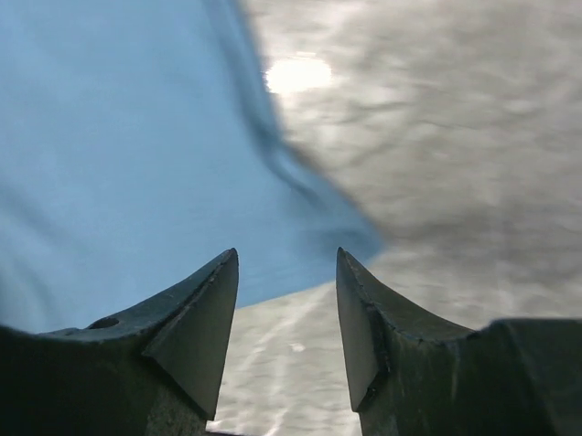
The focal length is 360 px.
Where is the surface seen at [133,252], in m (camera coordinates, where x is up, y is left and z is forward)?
(-0.023, 0.103, 0.235)

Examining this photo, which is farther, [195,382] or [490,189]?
[490,189]

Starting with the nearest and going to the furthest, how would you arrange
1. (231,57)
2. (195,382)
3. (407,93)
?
(195,382), (407,93), (231,57)

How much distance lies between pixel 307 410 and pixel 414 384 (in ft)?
0.65

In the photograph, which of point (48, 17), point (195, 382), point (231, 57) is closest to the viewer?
point (195, 382)

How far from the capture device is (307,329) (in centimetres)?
21.0

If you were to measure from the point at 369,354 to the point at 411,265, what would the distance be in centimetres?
11.1

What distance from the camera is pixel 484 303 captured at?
6.84 inches

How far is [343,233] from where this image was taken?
186mm

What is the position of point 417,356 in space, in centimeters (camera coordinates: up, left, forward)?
(-1.8, -1.6, 4.6)

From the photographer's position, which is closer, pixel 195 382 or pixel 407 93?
pixel 195 382

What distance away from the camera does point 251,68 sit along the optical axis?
177 millimetres

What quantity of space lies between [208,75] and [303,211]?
86 mm

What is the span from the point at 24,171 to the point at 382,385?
275 mm

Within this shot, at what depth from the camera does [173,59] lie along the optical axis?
189 millimetres

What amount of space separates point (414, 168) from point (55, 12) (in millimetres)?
216

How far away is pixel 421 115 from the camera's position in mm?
159

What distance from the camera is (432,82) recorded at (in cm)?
15.4

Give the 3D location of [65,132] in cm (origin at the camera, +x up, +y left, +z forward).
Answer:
(5.4, 14.1, 22.5)

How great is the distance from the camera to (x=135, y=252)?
0.769 ft

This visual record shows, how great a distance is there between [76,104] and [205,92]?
0.09 meters

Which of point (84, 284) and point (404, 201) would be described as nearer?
point (404, 201)

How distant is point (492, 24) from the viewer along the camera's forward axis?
14.2 centimetres
